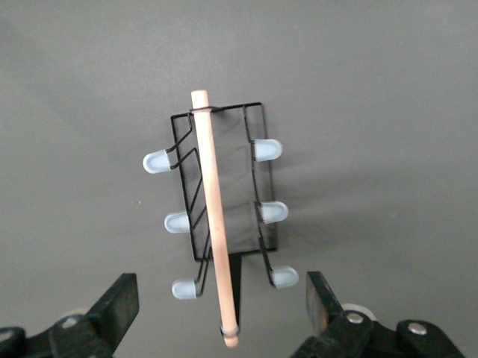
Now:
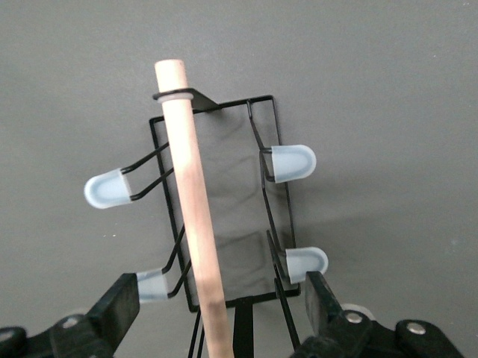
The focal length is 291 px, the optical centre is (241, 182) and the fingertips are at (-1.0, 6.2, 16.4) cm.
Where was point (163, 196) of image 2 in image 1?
[179, 174]
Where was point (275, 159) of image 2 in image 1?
[256, 148]
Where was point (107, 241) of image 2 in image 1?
[134, 207]
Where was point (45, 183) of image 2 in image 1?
[90, 161]
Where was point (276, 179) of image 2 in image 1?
[258, 160]
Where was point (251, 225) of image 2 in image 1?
[243, 197]
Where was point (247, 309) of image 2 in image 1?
[238, 260]
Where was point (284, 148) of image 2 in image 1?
[263, 140]
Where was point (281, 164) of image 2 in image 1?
[260, 151]
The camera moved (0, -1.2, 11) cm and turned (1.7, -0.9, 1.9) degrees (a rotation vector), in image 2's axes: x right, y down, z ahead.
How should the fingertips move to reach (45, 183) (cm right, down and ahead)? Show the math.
Match in image 1: (90, 161)
Lens distortion: small
With the camera's turn undone = (90, 161) rotated by (-1.7, 0.9, -1.9) degrees = (96, 175)
Shift in x = 96 − 45 = 51 px
Pixels from centre = 96 − 241 = -145 px
Depth = (focal length × move right − pixels from centre × move ahead) ÷ shift = (291 × 0 − (-145) × 11) ÷ 51 = (0 − (-1595)) ÷ 51 = 1595 ÷ 51 = 31.3 cm
Right of the camera ≈ -21.3 cm
Down from the camera ≈ 0.2 cm
From the fingertips = (right, down, depth) − fingertips = (-21.3, 0.2, 31.3) − (-1.0, 6.2, 16.4) = (-20.3, -6.0, 14.9) cm
Is that point where the fingertips would close? no
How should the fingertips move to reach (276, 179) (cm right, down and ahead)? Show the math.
Match in image 1: (258, 160)
Lens distortion: small, but the parallax is too slight for a reliable depth
Depth ≈ 16.4 cm
Right of the camera = (x − centre x) × depth ÷ focal length = (276 − 241) × 16.4 ÷ 291 = 2.0 cm
Down from the camera = (y − centre y) × depth ÷ focal length = (179 − 182) × 16.4 ÷ 291 = -0.2 cm
From the fingertips = (right, down, depth) − fingertips = (2.0, -0.2, 16.4) − (-1.0, 6.2, 16.4) = (3.0, -6.4, 0.0) cm
Is that point where the fingertips would close? no
